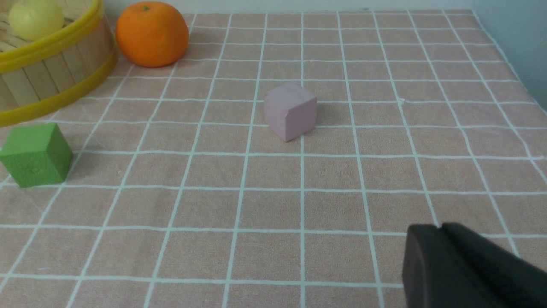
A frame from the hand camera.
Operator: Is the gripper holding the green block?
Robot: No, the green block is resting on the tiled surface away from the gripper.
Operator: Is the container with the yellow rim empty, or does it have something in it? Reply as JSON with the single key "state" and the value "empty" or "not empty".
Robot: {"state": "not empty"}
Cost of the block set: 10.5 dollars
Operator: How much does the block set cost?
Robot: The block set costs 10.5 dollars.
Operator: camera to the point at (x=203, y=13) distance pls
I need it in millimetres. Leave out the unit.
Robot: 560
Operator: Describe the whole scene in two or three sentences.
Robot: A brown tiled surface with pale grout lines holds a green block and a pinkish-purple block. At the back left are a round orange item and part of a yellow-rimmed basket with a pale green, rounded item inside. A dark part of the gripper shows at the bottom right.
